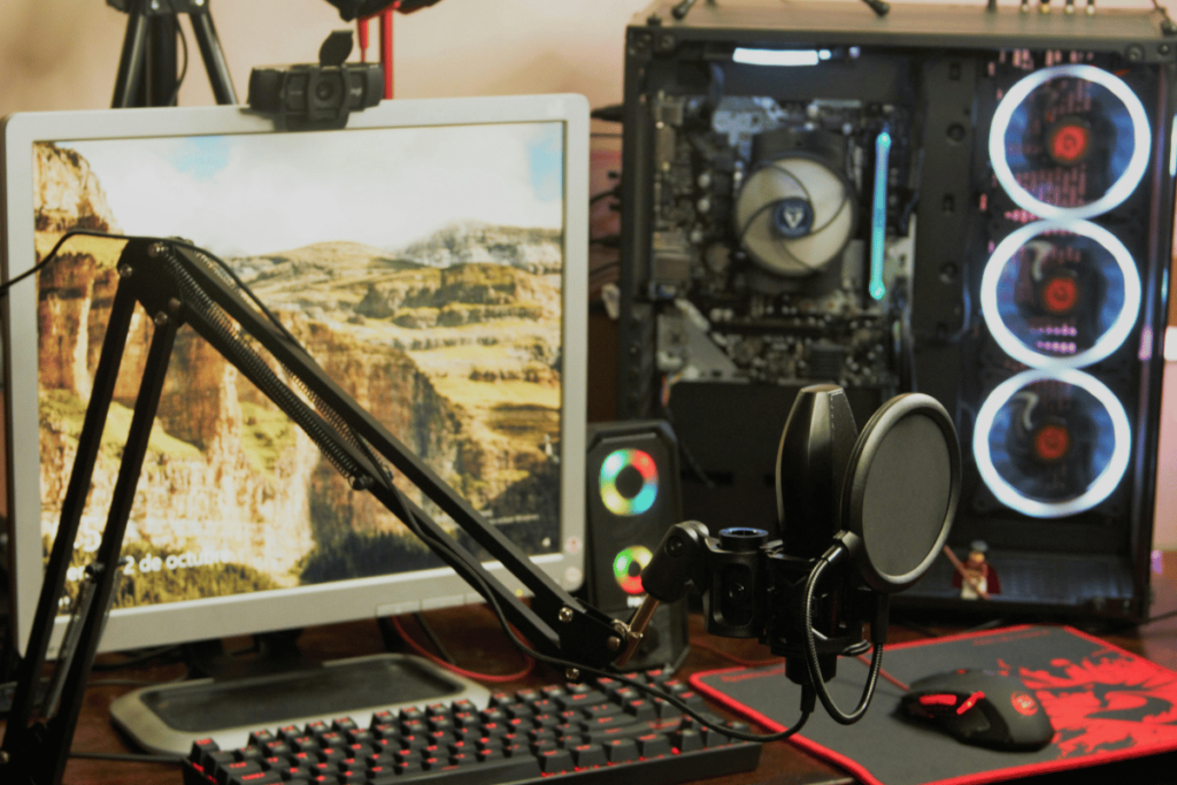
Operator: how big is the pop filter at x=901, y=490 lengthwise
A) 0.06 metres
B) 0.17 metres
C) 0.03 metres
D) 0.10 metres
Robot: D)
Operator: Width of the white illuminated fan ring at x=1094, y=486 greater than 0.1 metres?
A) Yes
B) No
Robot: A)
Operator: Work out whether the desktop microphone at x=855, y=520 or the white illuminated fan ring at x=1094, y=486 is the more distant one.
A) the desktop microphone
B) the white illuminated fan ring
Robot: B)
